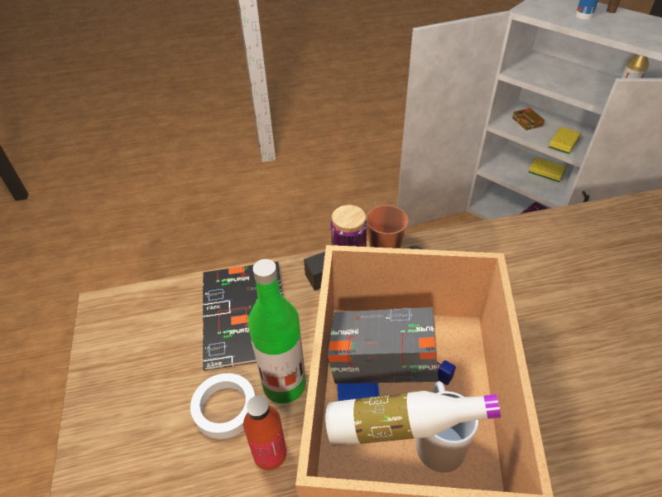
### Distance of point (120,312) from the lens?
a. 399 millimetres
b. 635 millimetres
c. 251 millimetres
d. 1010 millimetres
d

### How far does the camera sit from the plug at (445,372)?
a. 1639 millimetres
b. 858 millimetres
b

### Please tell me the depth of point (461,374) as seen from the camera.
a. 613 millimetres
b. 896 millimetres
b

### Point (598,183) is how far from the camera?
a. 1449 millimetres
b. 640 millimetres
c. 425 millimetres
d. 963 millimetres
a

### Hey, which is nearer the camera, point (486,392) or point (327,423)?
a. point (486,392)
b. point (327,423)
b

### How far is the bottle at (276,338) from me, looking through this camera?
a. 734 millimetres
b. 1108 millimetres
a

